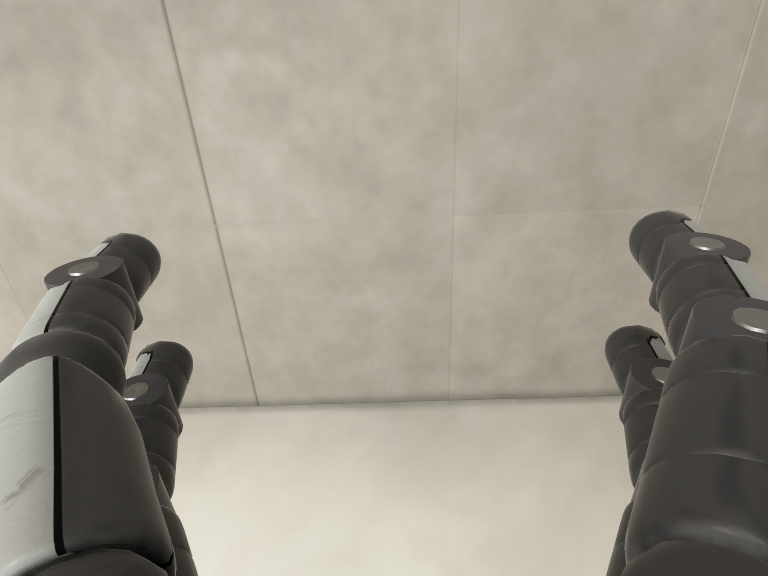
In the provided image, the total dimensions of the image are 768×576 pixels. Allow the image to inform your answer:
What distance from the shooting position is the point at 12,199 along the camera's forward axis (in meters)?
1.111

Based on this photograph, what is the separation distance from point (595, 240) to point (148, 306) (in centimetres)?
121.1

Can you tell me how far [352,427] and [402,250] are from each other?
54.9 cm

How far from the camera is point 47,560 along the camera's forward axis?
0.042 meters

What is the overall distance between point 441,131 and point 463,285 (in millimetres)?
405

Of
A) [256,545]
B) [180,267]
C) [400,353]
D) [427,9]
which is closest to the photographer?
[427,9]

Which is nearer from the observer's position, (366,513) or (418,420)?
(366,513)

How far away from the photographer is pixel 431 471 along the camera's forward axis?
1.171 m

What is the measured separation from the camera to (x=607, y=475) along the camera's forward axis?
44.70 inches

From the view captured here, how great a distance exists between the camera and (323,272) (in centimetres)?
119.7

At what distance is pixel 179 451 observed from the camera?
1.272 meters

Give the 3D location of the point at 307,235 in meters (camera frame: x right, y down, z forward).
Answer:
(-0.195, -0.134, 1.147)

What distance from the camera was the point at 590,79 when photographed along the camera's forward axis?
3.183ft

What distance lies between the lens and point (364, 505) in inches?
43.06

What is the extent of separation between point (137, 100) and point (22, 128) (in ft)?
0.942

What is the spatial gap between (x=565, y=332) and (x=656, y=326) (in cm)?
25.1

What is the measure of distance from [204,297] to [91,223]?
1.070 ft

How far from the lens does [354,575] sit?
37.38 inches

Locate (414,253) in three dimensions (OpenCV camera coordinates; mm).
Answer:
(79, -90, 1168)

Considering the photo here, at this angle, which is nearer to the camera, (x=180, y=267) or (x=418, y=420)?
(x=180, y=267)

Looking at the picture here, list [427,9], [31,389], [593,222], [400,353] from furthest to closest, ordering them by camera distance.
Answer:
[400,353], [593,222], [427,9], [31,389]

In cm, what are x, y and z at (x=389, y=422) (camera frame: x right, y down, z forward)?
(1.6, 39.8, 133.1)

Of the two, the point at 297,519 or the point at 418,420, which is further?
the point at 418,420
